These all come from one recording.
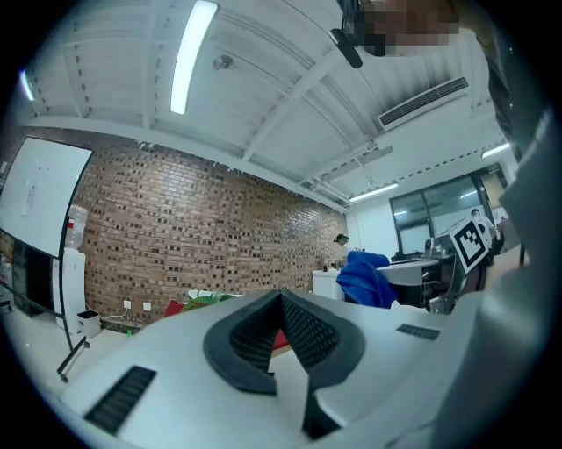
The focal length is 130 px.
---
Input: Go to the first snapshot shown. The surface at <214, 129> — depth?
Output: 6.3 feet
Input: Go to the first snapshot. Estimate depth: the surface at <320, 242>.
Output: 10.8 feet
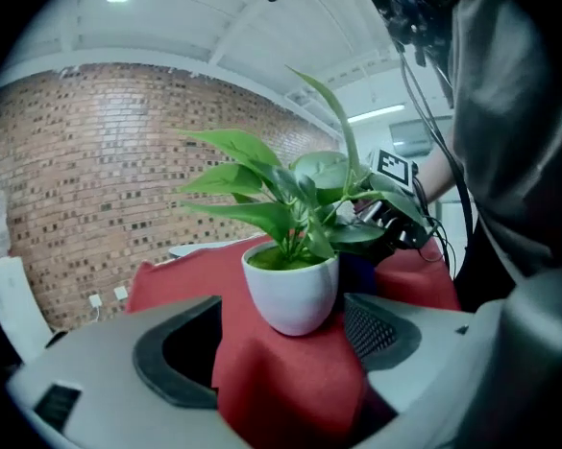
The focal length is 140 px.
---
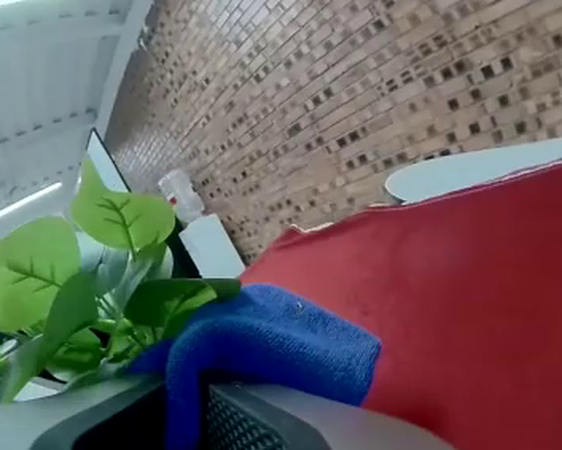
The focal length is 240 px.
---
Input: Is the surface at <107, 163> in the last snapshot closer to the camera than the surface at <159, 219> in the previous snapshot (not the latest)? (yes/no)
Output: no
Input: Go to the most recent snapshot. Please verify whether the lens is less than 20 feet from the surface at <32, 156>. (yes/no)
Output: yes
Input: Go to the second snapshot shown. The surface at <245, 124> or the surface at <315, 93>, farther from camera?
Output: the surface at <315, 93>
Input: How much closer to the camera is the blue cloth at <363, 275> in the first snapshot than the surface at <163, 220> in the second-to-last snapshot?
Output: 3.0 feet
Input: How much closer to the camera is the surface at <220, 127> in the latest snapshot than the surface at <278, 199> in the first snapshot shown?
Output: 3.2 feet
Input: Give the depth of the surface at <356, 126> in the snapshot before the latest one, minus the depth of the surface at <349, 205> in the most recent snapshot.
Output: 6.5 feet
